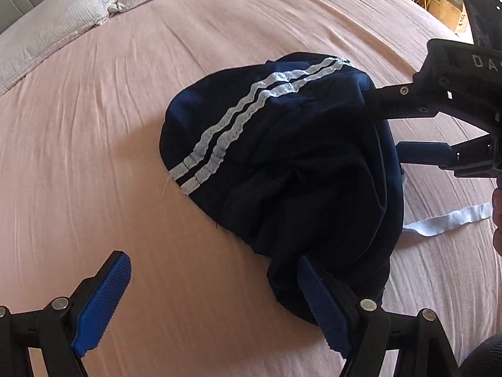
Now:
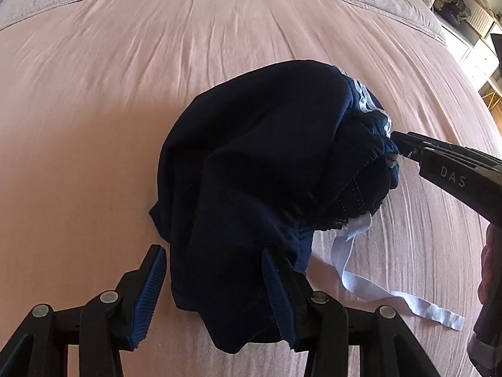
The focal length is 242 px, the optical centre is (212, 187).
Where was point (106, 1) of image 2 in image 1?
[30, 80]
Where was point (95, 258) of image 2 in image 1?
hidden
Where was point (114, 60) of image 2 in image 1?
[49, 129]
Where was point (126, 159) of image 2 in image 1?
[80, 203]
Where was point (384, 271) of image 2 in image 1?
hidden
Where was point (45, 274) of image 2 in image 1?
hidden
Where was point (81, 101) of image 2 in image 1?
[36, 174]
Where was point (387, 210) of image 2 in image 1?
hidden
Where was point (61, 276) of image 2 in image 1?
hidden
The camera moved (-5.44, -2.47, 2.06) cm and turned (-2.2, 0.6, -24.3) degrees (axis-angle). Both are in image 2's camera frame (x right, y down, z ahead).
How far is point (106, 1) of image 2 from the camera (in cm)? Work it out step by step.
Match in image 1: (30, 80)
Lens distortion: too large to triangulate
Depth ≈ 33.1 cm
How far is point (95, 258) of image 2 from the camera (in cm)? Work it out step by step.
Match in image 1: hidden, so can't triangulate
Depth ≈ 15.6 cm
